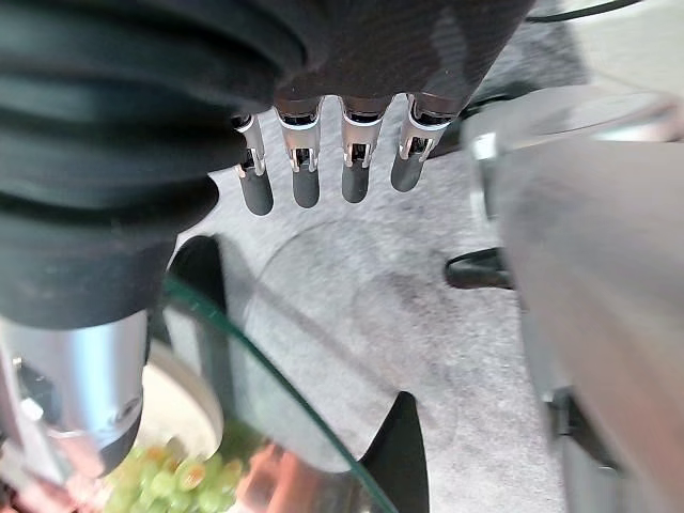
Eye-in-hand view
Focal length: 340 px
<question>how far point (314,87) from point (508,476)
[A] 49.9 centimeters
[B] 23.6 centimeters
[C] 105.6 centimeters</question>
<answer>C</answer>
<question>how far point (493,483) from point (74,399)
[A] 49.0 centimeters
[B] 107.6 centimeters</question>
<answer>B</answer>
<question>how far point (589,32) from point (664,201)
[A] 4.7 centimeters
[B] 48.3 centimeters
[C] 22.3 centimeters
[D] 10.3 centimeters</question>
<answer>B</answer>
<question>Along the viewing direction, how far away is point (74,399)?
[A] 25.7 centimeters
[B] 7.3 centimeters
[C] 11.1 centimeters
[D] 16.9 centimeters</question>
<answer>B</answer>
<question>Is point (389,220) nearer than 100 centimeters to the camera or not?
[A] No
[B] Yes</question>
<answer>B</answer>
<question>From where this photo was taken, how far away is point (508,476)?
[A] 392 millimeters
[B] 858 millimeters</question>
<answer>B</answer>
